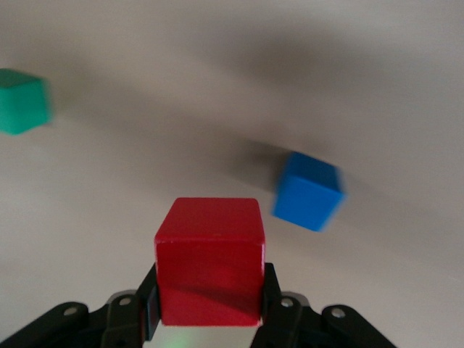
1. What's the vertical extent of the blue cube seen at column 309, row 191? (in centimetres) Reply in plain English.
It's 5 cm tall.
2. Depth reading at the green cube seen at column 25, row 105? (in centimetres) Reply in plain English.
Close to 29 cm.
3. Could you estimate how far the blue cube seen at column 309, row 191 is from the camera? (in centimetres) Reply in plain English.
It's roughly 24 cm from the lens.
